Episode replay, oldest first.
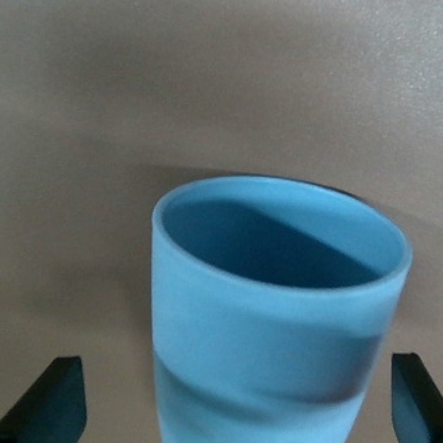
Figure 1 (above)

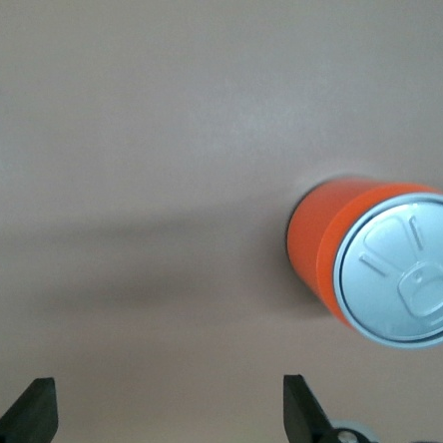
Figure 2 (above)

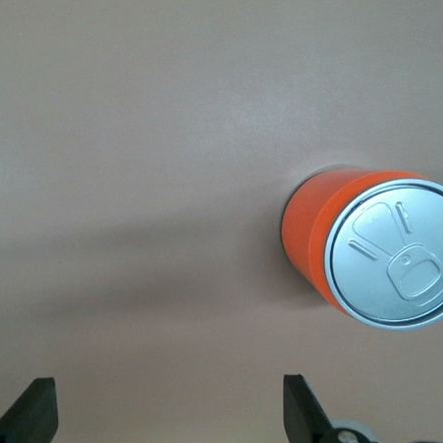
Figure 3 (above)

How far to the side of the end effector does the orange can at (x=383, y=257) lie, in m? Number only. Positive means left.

-0.213

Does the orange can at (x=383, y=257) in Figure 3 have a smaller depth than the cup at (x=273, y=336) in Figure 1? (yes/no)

no

